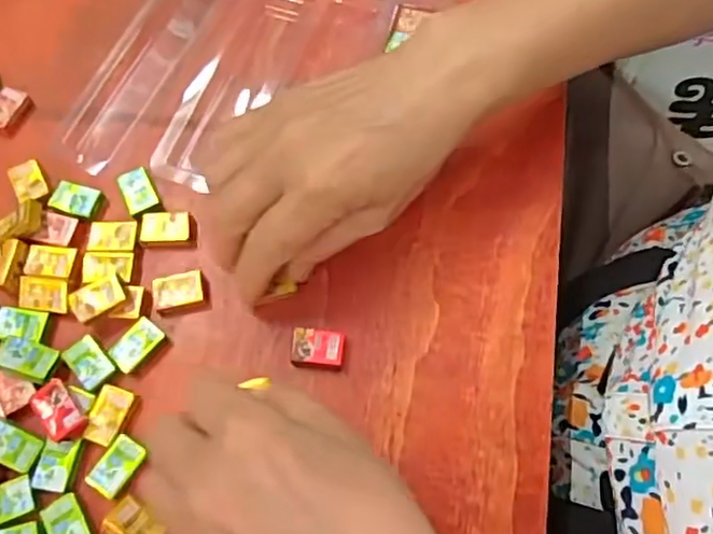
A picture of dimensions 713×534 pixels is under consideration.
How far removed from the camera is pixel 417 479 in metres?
0.293

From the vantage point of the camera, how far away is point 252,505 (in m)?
0.210

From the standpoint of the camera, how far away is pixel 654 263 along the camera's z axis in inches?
14.47

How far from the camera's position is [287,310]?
322mm

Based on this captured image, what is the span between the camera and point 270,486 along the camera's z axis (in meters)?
0.211

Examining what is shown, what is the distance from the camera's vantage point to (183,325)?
322mm

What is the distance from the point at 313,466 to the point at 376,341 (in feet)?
0.357

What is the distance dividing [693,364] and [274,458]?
156mm

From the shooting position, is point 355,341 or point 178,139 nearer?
point 355,341

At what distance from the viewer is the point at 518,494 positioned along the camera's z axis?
0.946 feet

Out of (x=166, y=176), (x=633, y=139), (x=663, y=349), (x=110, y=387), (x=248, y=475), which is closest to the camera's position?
(x=248, y=475)

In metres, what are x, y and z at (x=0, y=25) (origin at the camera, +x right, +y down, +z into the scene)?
(-0.218, -0.148, 0.395)

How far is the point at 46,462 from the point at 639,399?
268mm

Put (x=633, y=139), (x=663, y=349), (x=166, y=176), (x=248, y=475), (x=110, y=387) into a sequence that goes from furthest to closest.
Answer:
(x=633, y=139), (x=166, y=176), (x=110, y=387), (x=663, y=349), (x=248, y=475)

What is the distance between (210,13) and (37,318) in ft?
0.664

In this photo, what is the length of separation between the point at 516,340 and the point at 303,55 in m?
0.204

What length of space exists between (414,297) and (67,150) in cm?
20.6

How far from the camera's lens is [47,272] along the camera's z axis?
329 millimetres

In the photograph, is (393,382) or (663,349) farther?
(393,382)

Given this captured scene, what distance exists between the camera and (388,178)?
0.888ft

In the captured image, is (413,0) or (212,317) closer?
(212,317)

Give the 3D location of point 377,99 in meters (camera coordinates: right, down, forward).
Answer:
(0.009, -0.071, 0.274)

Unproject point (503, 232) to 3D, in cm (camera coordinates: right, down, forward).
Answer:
(7.6, -1.8, 33.4)
